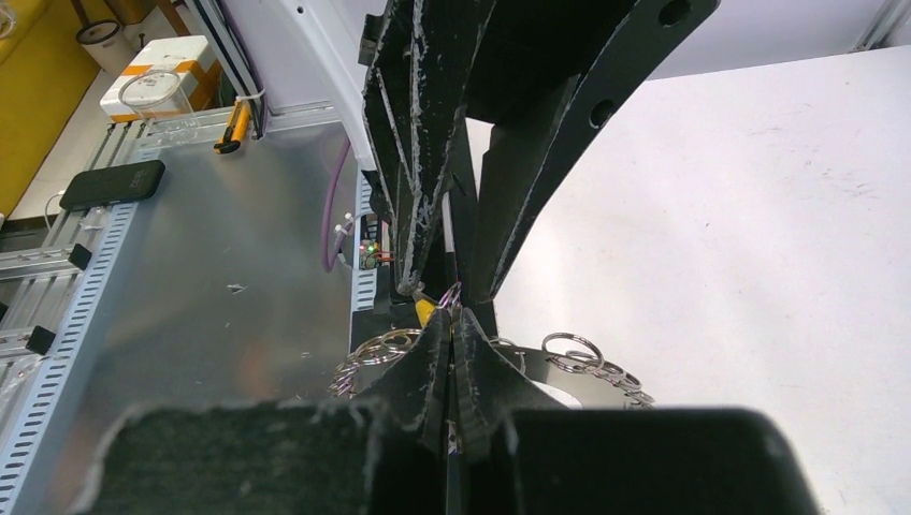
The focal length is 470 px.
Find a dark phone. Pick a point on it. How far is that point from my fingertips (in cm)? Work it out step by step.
Where the fingertips would meet: at (452, 316), depth ≈ 14.9 cm
Dark phone: at (125, 182), depth ≈ 69.4 cm
Forward = object depth − fingertip depth = 69.4 − 14.9 = 54.5 cm
Right of the fingertips ≈ -50.0 cm
Down from the fingertips ≈ -13.6 cm
Total distance = √(forward² + right² + down²) = √(54.5² + (-50.0)² + (-13.6)²) = 75.2 cm
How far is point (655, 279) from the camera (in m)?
0.524
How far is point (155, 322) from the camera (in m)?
0.560
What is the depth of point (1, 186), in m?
1.807
